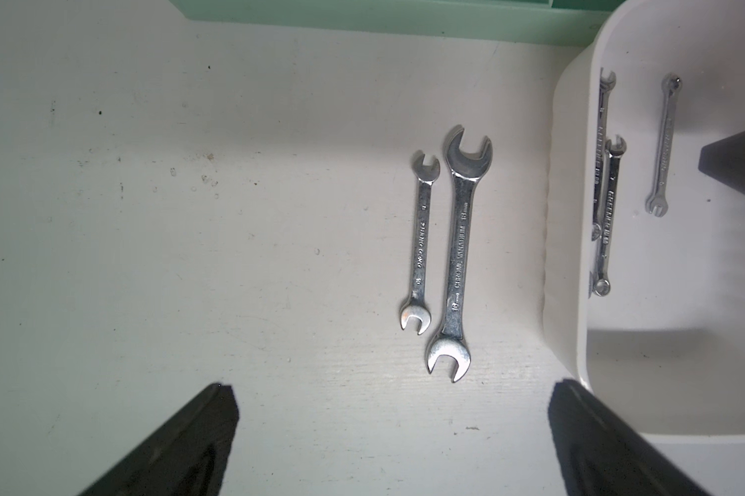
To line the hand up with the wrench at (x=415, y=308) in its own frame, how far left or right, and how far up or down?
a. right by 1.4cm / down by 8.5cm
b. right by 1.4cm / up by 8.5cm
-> a.
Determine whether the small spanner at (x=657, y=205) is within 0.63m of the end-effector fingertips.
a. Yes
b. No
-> a.
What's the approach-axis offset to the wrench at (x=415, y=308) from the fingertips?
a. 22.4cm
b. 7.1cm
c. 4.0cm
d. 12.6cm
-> d.
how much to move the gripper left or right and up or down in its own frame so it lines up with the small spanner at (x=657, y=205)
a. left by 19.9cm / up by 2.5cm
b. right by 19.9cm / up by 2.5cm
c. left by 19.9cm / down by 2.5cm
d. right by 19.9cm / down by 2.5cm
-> d.
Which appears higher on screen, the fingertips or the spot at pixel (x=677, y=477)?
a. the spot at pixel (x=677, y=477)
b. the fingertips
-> b.
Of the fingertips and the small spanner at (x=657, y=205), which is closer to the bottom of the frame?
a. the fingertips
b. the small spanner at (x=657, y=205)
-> a.
